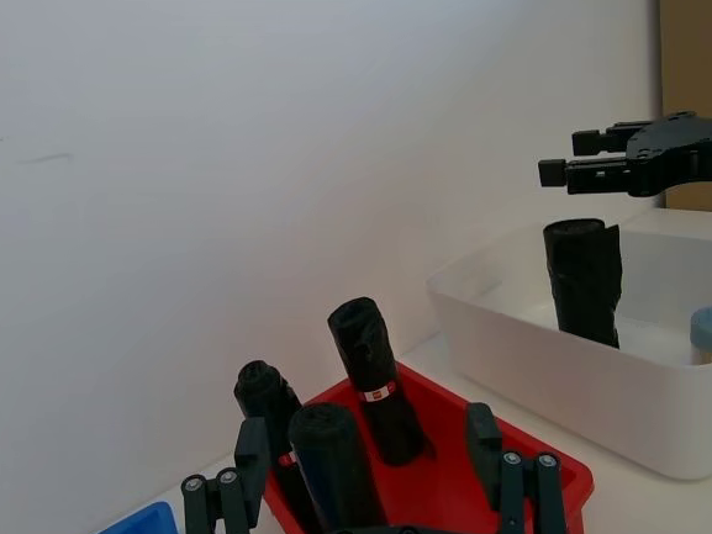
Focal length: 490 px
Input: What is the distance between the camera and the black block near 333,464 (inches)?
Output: Approximately 10.7 inches.
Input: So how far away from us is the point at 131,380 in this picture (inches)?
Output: 18.5 inches from the camera.
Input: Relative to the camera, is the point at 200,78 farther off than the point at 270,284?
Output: No.
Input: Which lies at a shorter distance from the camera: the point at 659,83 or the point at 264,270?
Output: The point at 264,270 is nearer.
